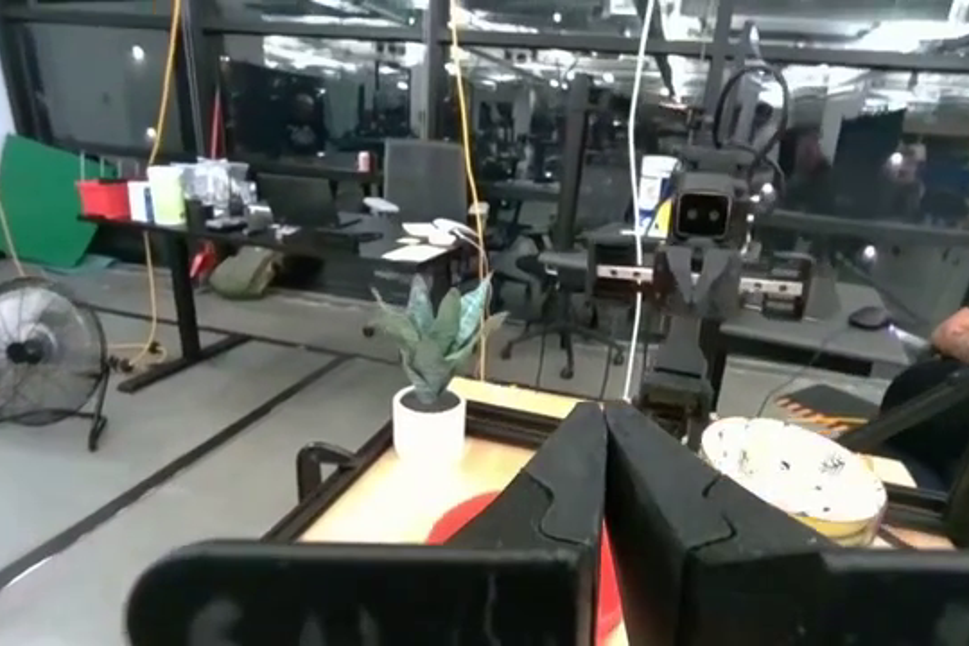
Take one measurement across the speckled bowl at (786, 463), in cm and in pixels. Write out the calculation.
True size: about 13.2 cm
Edge pixels: (716, 422), (880, 518)
Size in pixels = sqrt((880 - 716)^2 + (518 - 422)^2) = 190 px
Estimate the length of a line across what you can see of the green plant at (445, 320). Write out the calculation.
True size: about 13.9 cm
Edge pixels: (400, 347), (486, 296)
Size in pixels = sqrt((486 - 400)^2 + (347 - 296)^2) = 100 px
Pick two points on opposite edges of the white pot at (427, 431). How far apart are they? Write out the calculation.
True size: about 9.5 cm
Edge pixels: (393, 426), (463, 426)
Size in pixels = 463 - 393 = 70 px
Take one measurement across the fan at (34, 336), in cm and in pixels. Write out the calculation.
True size: about 59.7 cm
Edge pixels: (28, 425), (38, 278)
Size in pixels = sqrt((38 - 28)^2 + (425 - 278)^2) = 147 px
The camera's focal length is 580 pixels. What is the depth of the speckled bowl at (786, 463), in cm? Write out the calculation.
Depth = focal length * true size / size in pixels = 580 * 13.2 / 190 = 40.3 cm
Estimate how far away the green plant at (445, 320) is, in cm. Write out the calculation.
Depth = focal length * true size / size in pixels = 580 * 13.9 / 100 = 80.6 cm
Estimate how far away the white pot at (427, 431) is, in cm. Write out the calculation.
Depth = focal length * true size / size in pixels = 580 * 9.5 / 70 = 78.7 cm
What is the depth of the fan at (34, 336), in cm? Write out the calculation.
Depth = focal length * true size / size in pixels = 580 * 59.7 / 147 = 235.6 cm
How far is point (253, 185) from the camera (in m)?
3.073
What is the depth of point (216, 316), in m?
3.941
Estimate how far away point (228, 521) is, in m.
1.977
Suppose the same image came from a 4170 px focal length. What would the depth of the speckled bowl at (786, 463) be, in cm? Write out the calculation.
Depth = focal length * true size / size in pixels = 4170 * 13.2 / 190 = 289.7 cm
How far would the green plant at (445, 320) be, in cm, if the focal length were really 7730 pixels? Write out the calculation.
Depth = focal length * true size / size in pixels = 7730 * 13.9 / 100 = 1074.5 cm
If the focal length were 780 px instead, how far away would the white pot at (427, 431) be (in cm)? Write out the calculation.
Depth = focal length * true size / size in pixels = 780 * 9.5 / 70 = 105.9 cm
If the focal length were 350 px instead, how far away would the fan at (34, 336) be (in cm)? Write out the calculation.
Depth = focal length * true size / size in pixels = 350 * 59.7 / 147 = 142.1 cm
